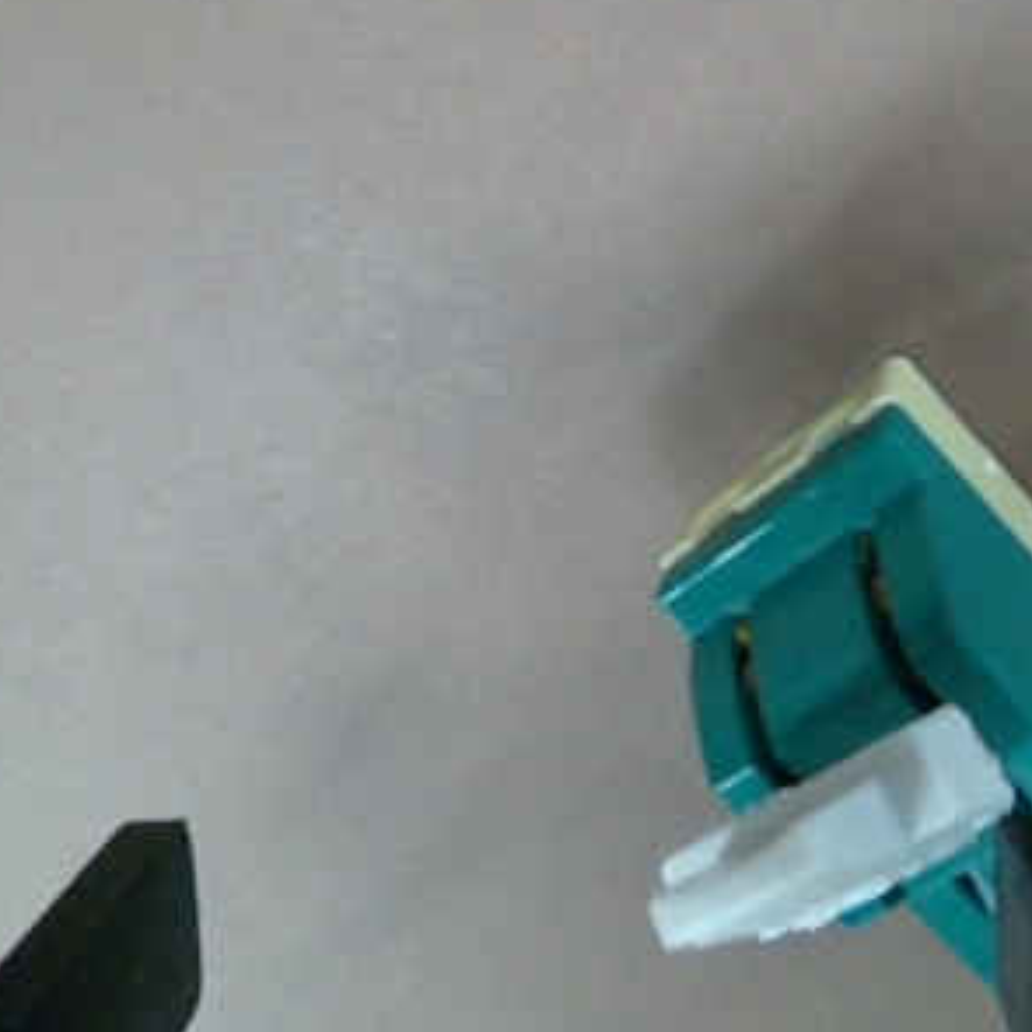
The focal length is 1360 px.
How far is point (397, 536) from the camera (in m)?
0.222
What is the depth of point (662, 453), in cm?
20.6
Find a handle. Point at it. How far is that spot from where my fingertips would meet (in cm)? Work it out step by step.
Where the fingertips would meet: pixel (594, 837), depth ≈ 16.4 cm
Handle: pixel (834, 844), depth ≈ 14.6 cm
Forward = object depth - fingertip depth = 14.6 - 16.4 = -1.8 cm
Right of the fingertips ≈ 2.7 cm
Down from the fingertips ≈ -0.6 cm
Straight-line distance = √(forward² + right² + down²) = √((-1.8)² + 2.7² + (-0.6)²) = 3.3 cm
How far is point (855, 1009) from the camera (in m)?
0.234
